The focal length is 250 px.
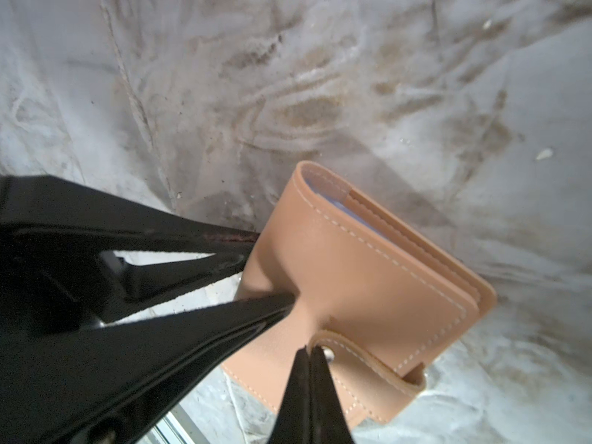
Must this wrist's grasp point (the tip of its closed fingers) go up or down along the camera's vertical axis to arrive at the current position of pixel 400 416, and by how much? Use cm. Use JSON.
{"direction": "down", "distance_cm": 3.1}

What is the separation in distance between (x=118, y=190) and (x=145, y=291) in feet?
0.307

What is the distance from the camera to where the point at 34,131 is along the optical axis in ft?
0.683

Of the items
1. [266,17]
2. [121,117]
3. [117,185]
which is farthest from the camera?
[117,185]

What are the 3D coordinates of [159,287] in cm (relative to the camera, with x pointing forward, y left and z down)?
(11.3, 5.9, 2.7)

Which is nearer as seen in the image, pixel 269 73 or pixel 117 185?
pixel 269 73

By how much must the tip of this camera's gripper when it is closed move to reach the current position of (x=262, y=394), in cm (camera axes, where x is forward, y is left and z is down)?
(2.8, 2.2, 2.9)

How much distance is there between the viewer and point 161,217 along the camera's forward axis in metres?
0.088

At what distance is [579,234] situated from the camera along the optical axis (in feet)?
0.212

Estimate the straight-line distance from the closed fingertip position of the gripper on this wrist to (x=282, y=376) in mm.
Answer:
27

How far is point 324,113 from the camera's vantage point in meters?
0.092

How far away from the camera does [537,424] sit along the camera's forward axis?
0.269 ft

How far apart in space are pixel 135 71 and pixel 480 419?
0.706 ft

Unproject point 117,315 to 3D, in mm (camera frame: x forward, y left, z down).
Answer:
(111, 76, 37)

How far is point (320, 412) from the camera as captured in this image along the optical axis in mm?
65

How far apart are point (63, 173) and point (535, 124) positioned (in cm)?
28.1

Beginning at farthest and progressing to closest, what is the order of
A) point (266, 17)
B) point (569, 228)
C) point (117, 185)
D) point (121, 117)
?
point (117, 185) → point (121, 117) → point (266, 17) → point (569, 228)

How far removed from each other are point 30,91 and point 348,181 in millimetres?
250

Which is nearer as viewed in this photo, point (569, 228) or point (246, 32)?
point (569, 228)

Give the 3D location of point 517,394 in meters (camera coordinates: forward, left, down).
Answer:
(0.083, -0.078, 0.056)

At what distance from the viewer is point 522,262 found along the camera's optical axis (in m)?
0.073

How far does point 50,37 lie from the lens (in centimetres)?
16.4

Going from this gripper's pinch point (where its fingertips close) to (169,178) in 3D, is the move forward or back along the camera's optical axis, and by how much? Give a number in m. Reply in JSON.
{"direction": "forward", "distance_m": 0.048}

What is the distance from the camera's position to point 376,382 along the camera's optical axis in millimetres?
87

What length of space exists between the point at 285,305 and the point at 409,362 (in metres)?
0.045

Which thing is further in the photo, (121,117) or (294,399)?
(121,117)

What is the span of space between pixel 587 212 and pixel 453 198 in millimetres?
32
